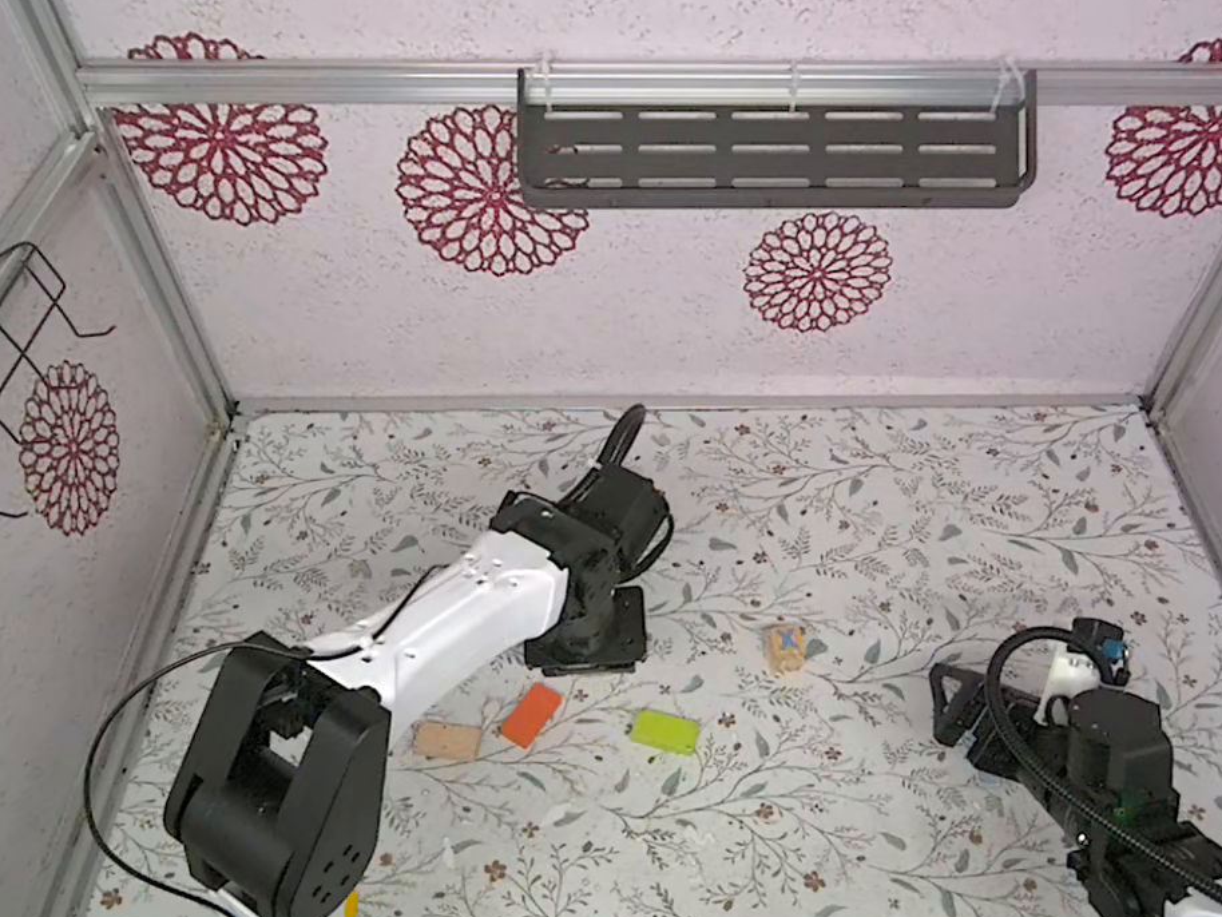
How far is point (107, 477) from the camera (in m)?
1.04
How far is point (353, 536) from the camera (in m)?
1.11
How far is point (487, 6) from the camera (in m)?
0.91
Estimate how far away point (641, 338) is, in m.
1.22
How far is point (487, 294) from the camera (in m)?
1.16
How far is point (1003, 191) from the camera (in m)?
0.96
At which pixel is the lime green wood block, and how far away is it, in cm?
(662, 730), 96.1 cm
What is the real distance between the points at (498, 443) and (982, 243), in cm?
60.4
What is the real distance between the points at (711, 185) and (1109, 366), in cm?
60.7
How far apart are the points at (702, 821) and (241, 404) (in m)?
0.80
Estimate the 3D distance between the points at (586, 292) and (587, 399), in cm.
15.5
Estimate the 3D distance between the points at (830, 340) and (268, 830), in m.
0.92
